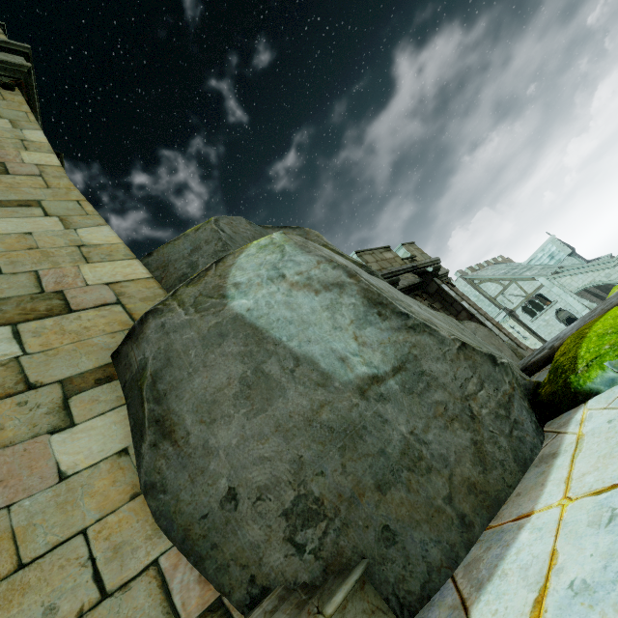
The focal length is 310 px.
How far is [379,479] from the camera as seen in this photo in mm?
1763

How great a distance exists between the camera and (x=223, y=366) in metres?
2.04

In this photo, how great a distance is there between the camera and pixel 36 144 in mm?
4336

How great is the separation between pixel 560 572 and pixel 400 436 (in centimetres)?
86

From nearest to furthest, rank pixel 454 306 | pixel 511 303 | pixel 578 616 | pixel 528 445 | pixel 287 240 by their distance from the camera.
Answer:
pixel 578 616 < pixel 528 445 < pixel 287 240 < pixel 454 306 < pixel 511 303

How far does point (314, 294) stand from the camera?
2.27 metres

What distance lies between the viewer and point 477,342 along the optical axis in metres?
4.08

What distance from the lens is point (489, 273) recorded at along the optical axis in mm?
39875

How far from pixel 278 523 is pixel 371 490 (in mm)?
541

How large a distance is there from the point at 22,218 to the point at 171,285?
5.09 ft

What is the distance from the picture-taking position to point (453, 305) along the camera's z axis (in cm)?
1083

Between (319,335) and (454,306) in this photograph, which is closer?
(319,335)

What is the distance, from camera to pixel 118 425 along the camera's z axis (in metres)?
2.02

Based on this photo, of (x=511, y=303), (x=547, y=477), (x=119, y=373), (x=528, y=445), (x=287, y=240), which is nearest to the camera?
(x=547, y=477)

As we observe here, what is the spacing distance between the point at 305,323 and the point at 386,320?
1.90ft

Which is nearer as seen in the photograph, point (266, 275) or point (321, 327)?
point (321, 327)

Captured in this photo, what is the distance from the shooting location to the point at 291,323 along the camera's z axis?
2.17 metres

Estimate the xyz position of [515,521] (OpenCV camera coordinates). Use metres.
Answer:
(1.05, 1.09, 1.58)

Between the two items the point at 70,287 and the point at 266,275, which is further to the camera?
the point at 70,287

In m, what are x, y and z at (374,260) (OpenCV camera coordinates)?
(2.33, -1.74, 11.03)

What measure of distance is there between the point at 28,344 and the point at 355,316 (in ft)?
7.75

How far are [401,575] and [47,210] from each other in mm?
4568

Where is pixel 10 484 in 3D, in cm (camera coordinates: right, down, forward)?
(-157, 92, 163)
